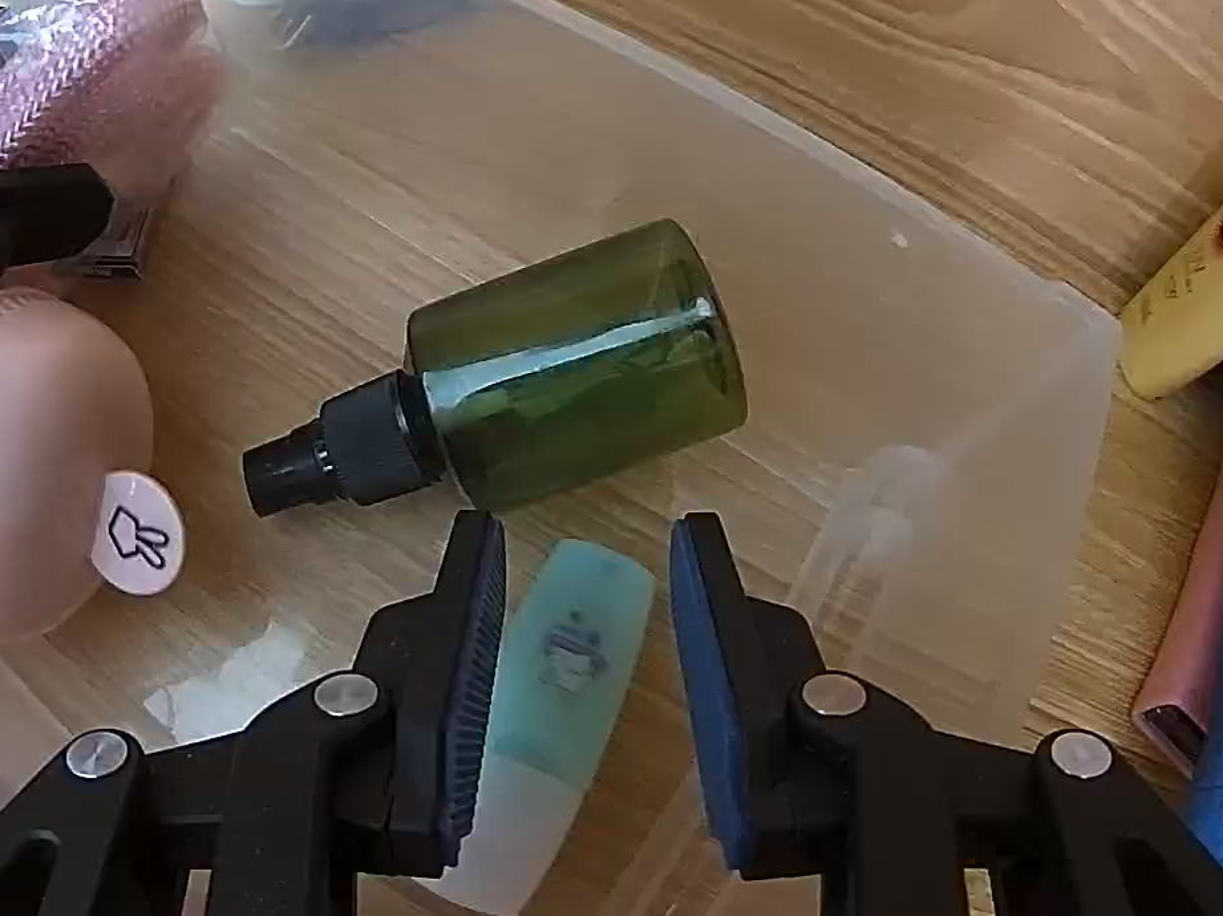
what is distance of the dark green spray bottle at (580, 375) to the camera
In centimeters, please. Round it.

14 cm

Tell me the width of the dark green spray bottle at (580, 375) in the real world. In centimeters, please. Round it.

4 cm

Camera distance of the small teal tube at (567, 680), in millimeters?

132 mm

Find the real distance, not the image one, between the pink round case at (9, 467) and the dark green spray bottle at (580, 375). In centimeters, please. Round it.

9 cm

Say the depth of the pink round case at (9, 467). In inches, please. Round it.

4 in

